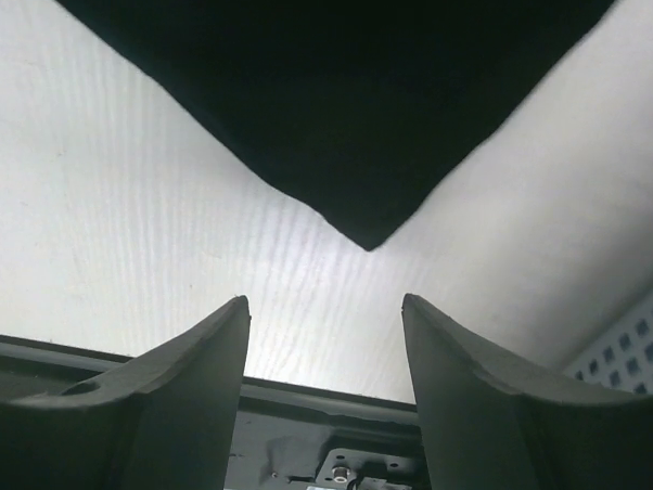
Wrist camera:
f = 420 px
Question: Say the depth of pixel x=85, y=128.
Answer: Depth: 6.2 inches.

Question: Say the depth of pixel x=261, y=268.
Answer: Depth: 7.8 inches.

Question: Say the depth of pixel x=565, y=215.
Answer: Depth: 6.6 inches.

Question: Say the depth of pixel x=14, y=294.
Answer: Depth: 8.6 inches.

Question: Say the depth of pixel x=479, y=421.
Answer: Depth: 2.9 inches.

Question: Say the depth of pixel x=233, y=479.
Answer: Depth: 13.4 inches.

